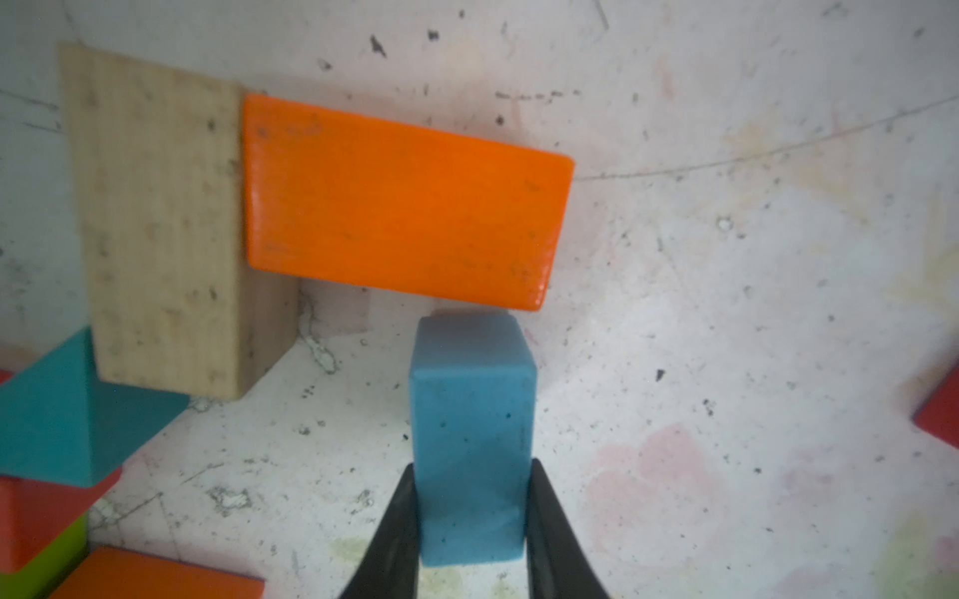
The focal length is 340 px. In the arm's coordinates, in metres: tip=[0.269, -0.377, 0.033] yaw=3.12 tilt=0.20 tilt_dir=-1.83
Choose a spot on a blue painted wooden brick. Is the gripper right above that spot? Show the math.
Blue painted wooden brick: pixel (470, 446)
Going straight down, the gripper lands at: (471, 435)
Offset right in the image ≈ -0.001 m
Offset up in the image ≈ 0.022 m, after correcting for the viewing angle (in raw pixels, the point is below the landing spot)
Image right, in the arm's axes = (cos(yaw), sin(yaw)) = (cos(3.12), sin(3.12)) = (-1.000, 0.022)
Image up, in the arm's axes = (-sin(yaw), cos(yaw)) = (-0.022, -1.000)
Move = offset right × image right + offset up × image up = -0.001 × (-1.000, 0.022) + 0.022 × (-0.022, -1.000) = (0.001, -0.022) m
Goal = tip + move = (0.269, -0.377) + (0.001, -0.022) = (0.270, -0.399) m
Length of the move = √(0.001² + (-0.022)²) = 0.022 m
Lined up (within 0.02 m)? 0.022 ≥ 0.02, so no
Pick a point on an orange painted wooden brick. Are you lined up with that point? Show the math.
Orange painted wooden brick: pixel (405, 203)
Going straight down, the gripper lands at: (471, 435)
Offset right in the image ≈ -0.014 m
Offset up in the image ≈ 0.072 m
Image right, in the arm's axes = (cos(yaw), sin(yaw)) = (cos(3.12), sin(3.12)) = (-1.000, 0.022)
Image up, in the arm's axes = (-sin(yaw), cos(yaw)) = (-0.022, -1.000)
Move = offset right × image right + offset up × image up = -0.014 × (-1.000, 0.022) + 0.072 × (-0.022, -1.000) = (0.012, -0.072) m
Goal = tip + move = (0.269, -0.377) + (0.012, -0.072) = (0.281, -0.449) m
Length of the move = √(0.012² + (-0.072)²) = 0.073 m
Lined up (within 0.02 m)? 0.073 ≥ 0.02, so no
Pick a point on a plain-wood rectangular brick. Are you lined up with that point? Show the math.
Plain-wood rectangular brick: pixel (156, 217)
Going straight down, the gripper lands at: (471, 435)
Offset right in the image ≈ -0.059 m
Offset up in the image ≈ 0.070 m
Image right, in the arm's axes = (cos(yaw), sin(yaw)) = (cos(3.12), sin(3.12)) = (-1.000, 0.022)
Image up, in the arm's axes = (-sin(yaw), cos(yaw)) = (-0.022, -1.000)
Move = offset right × image right + offset up × image up = -0.059 × (-1.000, 0.022) + 0.070 × (-0.022, -1.000) = (0.057, -0.071) m
Goal = tip + move = (0.269, -0.377) + (0.057, -0.071) = (0.326, -0.448) m
Length of the move = √(0.057² + (-0.071)²) = 0.091 m
Lined up (within 0.02 m)? 0.091 ≥ 0.02, so no
